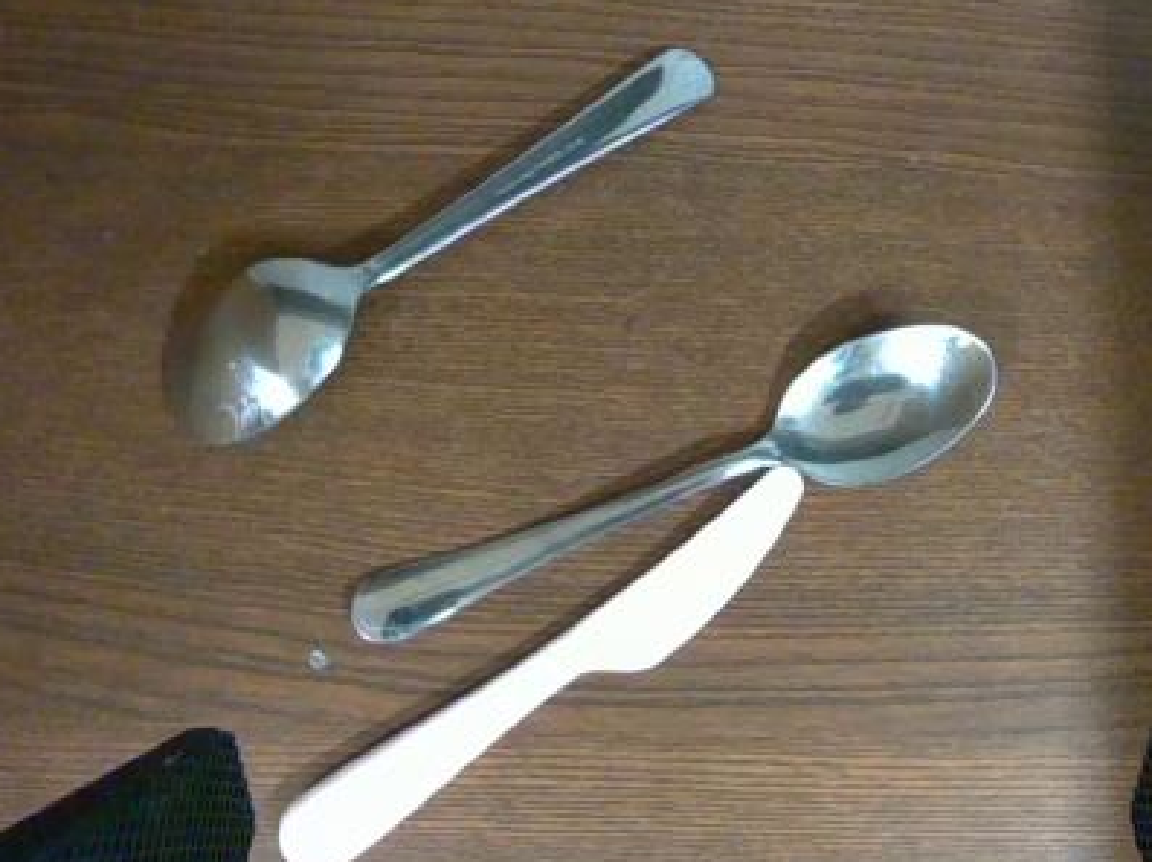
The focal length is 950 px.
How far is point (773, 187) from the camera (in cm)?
28.9
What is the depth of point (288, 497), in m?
0.273
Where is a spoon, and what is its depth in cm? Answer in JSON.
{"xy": [892, 393], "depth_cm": 27.8}
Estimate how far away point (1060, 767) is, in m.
0.273
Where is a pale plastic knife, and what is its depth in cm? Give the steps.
Location: (364, 799)
Edges: (287, 860), (790, 515)
Span in pixels = sqrt((790 - 287)^2 + (860 - 515)^2) = 610 px
Physical span ≈ 17.1 cm
Depth = focal length * physical span / span in pixels = 950 * 17.1 / 610 = 26.6 cm
